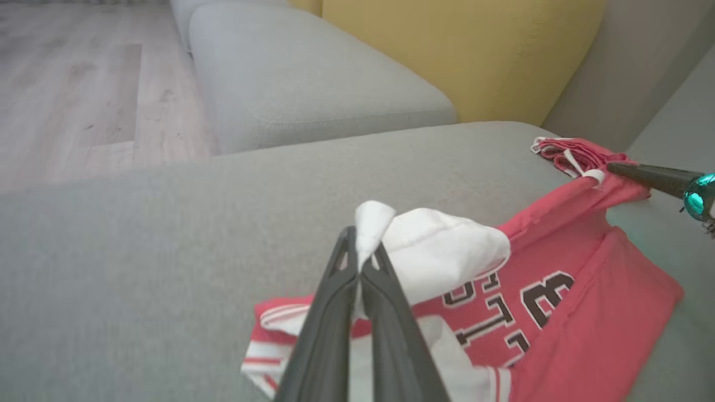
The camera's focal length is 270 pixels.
Along the camera's depth axis, how much farther is the yellow upholstered backrest near <474, 51> than the grey woven sofa cushion near <167, 250>? Answer in inches. 18.1
Along the camera's depth axis, how much farther is the spot at <77, 107> than the spot at <530, 158>? Answer in inches. 22.8
Along the camera's depth axis, how much farther is the spot at <435, 50> than the spot at <418, 146>? Answer in inches. 14.4
Along the camera's depth axis, how much farther is the spot at <158, 78> than the spot at <134, 353>? Answer in inches. 44.4
Please tell me the depth of the spot at <55, 299> as seen from the camera. Answer in inches. 7.1
How long would a straight line from the yellow upholstered backrest near <474, 51> to the grey woven sofa cushion near <167, 250> be? Answer in inches. 30.9
